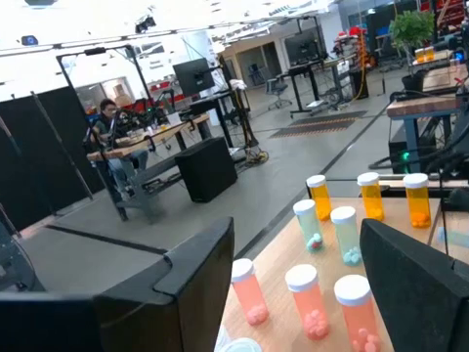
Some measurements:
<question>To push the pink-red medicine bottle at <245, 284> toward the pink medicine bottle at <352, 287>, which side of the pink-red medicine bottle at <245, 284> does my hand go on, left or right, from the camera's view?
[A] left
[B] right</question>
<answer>A</answer>
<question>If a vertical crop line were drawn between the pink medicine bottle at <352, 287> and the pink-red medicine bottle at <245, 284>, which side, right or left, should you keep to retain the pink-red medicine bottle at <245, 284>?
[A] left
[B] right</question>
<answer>A</answer>
